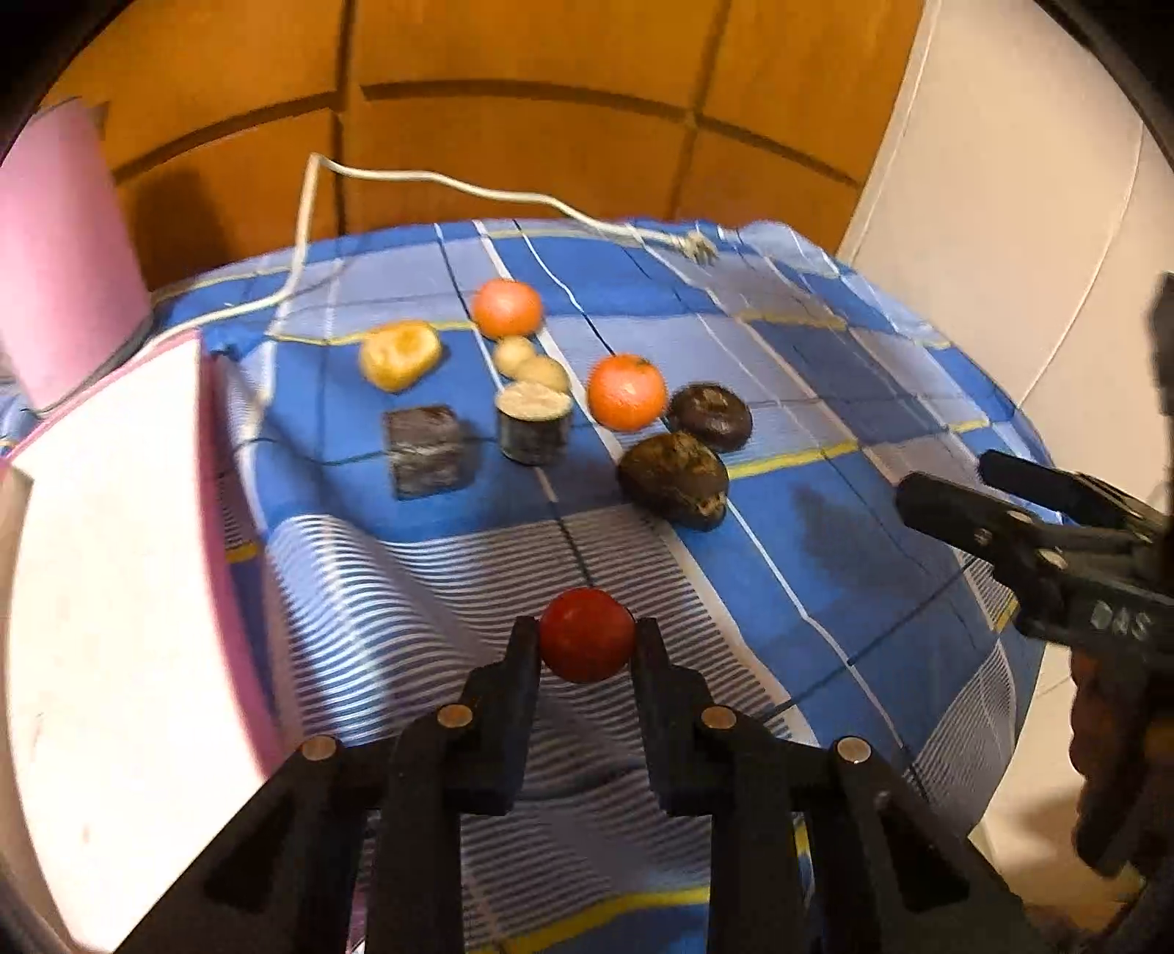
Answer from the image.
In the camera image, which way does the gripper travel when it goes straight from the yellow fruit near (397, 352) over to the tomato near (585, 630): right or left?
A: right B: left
A
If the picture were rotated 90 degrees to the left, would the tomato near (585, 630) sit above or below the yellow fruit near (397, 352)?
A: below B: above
B
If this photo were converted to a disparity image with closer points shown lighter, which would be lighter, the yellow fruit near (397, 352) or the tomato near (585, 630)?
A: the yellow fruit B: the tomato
B
